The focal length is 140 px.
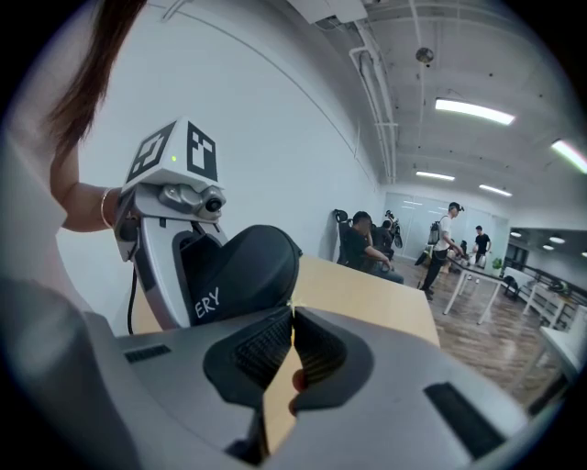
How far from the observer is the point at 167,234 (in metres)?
0.104

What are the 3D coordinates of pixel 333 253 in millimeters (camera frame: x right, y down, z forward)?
(588, 249, 2032)

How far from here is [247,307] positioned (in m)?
0.098

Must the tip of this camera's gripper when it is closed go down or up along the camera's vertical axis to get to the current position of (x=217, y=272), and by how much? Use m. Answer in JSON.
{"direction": "up", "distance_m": 0.024}

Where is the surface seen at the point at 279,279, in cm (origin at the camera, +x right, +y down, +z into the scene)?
(-1.2, 3.3, 10.6)

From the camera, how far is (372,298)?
513mm

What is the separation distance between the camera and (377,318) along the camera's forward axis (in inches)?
15.54

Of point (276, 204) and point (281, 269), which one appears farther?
point (276, 204)

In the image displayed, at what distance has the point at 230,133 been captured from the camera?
1.997 feet

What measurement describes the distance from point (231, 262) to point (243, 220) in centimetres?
76.6

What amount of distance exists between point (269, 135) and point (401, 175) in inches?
196.98

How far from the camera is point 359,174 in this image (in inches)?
90.29

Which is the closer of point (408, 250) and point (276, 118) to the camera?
point (276, 118)

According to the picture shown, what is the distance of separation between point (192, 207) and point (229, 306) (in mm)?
106

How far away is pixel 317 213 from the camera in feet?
4.759

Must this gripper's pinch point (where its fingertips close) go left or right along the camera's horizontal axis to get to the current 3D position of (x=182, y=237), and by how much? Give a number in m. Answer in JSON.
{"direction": "left", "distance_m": 0.105}

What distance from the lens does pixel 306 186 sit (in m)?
1.207

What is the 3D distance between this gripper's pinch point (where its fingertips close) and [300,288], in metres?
0.470

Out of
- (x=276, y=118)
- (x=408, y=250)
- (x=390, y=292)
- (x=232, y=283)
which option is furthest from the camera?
(x=408, y=250)

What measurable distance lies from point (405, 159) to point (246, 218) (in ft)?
17.614

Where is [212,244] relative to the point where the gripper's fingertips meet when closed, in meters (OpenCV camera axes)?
(-0.089, -0.045, 0.041)

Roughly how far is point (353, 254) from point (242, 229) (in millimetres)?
1204

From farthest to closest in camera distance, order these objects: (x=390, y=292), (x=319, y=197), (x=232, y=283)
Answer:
(x=319, y=197) → (x=390, y=292) → (x=232, y=283)

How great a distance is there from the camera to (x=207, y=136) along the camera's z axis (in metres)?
0.131

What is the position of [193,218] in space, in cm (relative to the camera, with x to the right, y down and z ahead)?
(-11.2, -2.0, 13.2)

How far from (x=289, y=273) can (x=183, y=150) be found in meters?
0.159

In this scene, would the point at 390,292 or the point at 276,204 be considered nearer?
the point at 390,292
